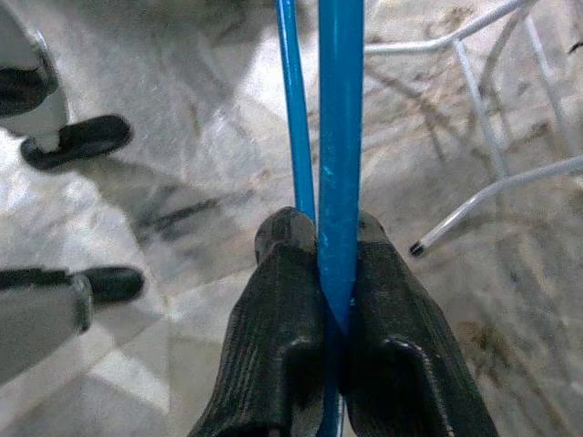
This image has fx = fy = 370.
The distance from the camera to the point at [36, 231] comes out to 67.5 cm.
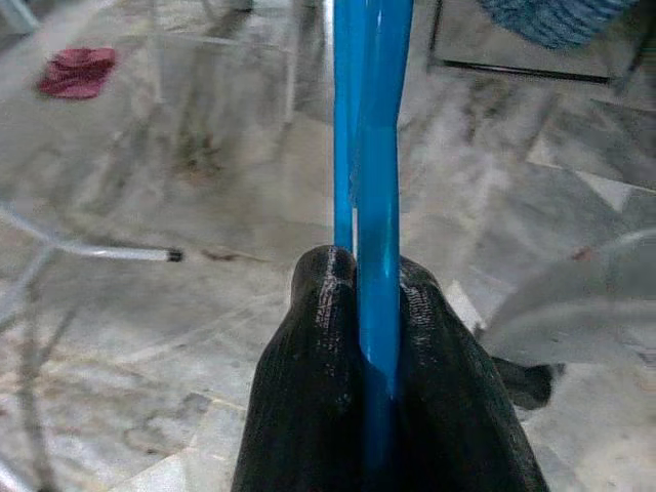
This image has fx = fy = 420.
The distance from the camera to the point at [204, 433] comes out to 75.9 cm.
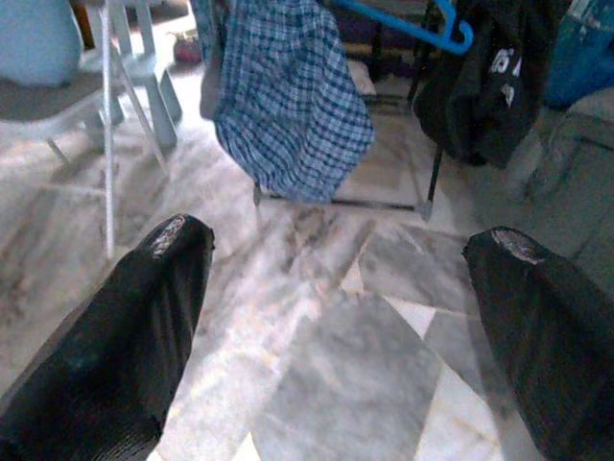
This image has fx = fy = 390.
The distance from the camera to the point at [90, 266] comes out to 108.0 cm.
